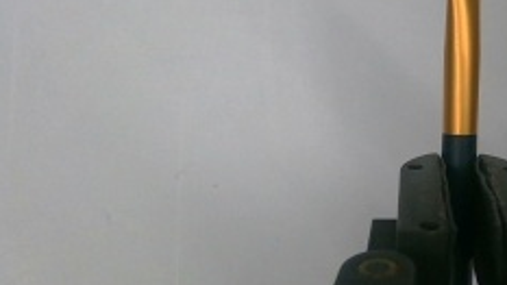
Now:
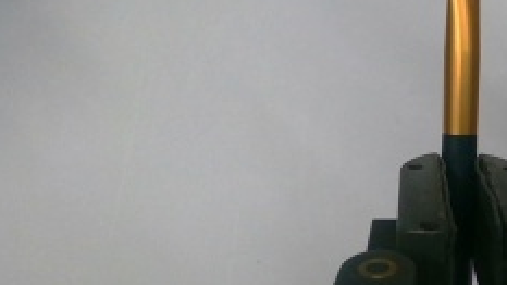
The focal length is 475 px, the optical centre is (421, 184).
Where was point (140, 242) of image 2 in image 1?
[52, 155]
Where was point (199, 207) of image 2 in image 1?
[127, 109]
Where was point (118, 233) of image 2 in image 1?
[19, 143]
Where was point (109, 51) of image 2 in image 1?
out of view
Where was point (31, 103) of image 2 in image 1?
out of view
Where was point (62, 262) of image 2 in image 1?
out of view
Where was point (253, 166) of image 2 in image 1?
[198, 52]
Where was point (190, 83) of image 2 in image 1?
out of view
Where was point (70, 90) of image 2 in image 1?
out of view
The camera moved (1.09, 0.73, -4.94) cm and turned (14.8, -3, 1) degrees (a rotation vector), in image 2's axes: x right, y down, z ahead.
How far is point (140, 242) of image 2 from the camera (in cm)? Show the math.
Match in image 1: (52, 155)
Lens distortion: small
Without the rotation = (52, 155) rotated by (-14.8, 3, -1) degrees = (84, 284)
Disparity in x = 84 - 140 = -56 px
Pixels from centre = 84 - 421 = -337 px
Depth = (focal length × move right - pixels from centre × move ahead) / disparity = (475 × 1.09 - (-337) × (-4.94)) / (-56) = (517.75 - 1664.78) / (-56) = -1147.03 / (-56) = 20.5 cm
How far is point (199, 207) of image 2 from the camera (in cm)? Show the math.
Match in image 1: (127, 109)
Lens distortion: small
Without the rotation = (127, 109) rotated by (-14.8, 3, -1) degrees = (162, 238)
Disparity in x = 162 - 199 = -37 px
Pixels from centre = 162 - 421 = -259 px
Depth = (focal length × move right - pixels from centre × move ahead) / disparity = (475 × 1.09 - (-259) × (-4.94)) / (-37) = (517.75 - 1279.46) / (-37) = -761.71 / (-37) = 20.6 cm
